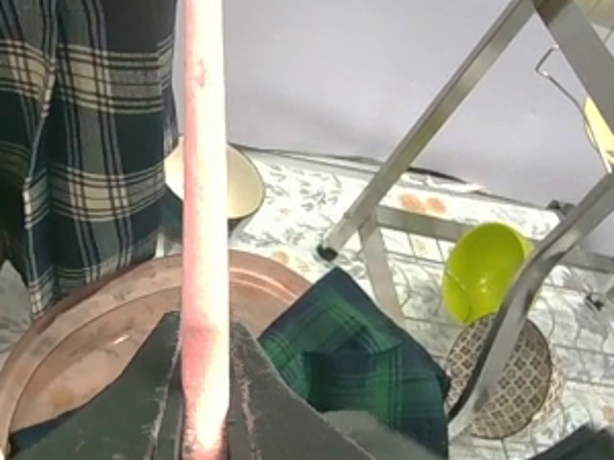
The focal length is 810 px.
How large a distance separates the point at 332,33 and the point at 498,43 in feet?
0.788

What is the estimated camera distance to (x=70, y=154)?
0.489 meters

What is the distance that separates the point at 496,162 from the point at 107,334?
2.216 feet

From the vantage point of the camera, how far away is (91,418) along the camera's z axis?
0.092 meters

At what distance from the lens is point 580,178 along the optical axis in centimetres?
116.4

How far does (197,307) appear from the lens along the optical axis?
0.351 feet

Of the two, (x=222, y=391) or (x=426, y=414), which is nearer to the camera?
(x=222, y=391)

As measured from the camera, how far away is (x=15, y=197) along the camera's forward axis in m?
0.538

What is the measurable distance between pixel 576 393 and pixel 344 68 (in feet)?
1.465

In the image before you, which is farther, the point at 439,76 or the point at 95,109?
the point at 439,76

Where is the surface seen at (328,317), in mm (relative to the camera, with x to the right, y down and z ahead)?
(15, 67, 616)

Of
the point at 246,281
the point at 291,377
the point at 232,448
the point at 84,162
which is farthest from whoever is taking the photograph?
the point at 246,281

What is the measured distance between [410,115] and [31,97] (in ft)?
2.014

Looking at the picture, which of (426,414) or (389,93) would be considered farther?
(389,93)

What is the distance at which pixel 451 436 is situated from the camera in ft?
2.159

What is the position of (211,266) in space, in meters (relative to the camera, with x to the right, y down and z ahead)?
(-0.013, 0.005, 0.110)

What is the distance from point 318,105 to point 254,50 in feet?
0.390

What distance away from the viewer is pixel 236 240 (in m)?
0.840

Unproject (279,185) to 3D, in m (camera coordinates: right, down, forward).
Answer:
(-0.033, -0.052, 0.928)

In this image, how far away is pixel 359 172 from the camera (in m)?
1.018

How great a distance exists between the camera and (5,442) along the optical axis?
0.483 metres

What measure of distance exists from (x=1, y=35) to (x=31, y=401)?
240mm

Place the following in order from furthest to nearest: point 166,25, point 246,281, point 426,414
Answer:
1. point 246,281
2. point 426,414
3. point 166,25
